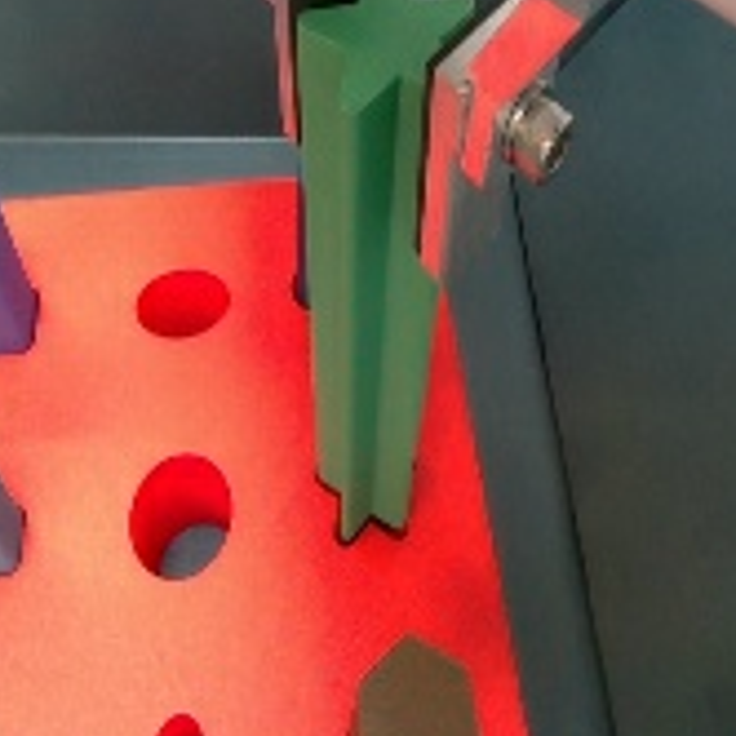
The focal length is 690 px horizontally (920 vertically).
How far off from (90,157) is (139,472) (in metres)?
0.180

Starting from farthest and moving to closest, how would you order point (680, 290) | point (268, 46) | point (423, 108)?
1. point (268, 46)
2. point (680, 290)
3. point (423, 108)

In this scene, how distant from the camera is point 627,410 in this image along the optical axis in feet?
0.969

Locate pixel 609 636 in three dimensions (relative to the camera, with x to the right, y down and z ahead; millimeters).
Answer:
(94, 78, 277)

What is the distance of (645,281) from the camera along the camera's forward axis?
0.305m

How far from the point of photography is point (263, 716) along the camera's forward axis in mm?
220

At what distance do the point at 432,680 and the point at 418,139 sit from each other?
10.3 centimetres

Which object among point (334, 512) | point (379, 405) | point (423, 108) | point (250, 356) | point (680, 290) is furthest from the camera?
point (680, 290)

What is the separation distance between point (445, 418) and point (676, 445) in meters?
0.093

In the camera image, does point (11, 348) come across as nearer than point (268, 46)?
Yes

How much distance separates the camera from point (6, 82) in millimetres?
355

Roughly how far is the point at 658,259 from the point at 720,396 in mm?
56

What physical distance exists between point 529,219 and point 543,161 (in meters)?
0.264

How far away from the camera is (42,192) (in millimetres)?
357

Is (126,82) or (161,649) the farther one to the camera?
(126,82)

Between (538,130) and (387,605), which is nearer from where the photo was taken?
(538,130)

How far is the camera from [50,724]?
0.703 ft

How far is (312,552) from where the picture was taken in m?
0.242

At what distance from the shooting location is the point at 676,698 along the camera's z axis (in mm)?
254

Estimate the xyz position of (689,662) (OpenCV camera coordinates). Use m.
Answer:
(0.115, 0.079, 0.254)

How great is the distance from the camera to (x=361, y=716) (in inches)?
6.86

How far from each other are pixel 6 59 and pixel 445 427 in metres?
0.271

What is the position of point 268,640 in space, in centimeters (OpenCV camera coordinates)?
(-3.3, 6.6, 22.9)
